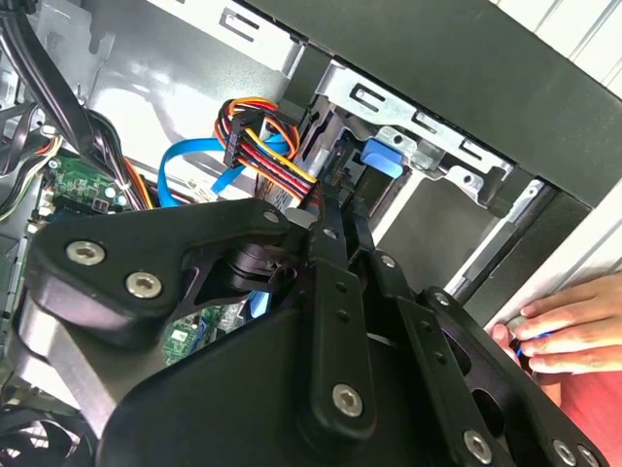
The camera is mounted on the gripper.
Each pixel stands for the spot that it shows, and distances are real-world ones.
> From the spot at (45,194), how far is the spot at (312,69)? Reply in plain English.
They're about 10.4 in apart.
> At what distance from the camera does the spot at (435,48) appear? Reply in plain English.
The spot at (435,48) sits about 4.8 in away.
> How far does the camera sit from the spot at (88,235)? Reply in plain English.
It's about 3.0 in away.
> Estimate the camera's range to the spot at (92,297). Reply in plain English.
Roughly 2.6 in from the viewpoint.
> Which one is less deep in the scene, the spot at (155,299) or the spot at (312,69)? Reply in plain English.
I'd say the spot at (155,299).
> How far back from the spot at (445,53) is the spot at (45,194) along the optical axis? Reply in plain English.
I'd say 6.7 in.
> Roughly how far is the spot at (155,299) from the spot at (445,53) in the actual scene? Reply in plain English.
Roughly 4.4 in in a straight line.
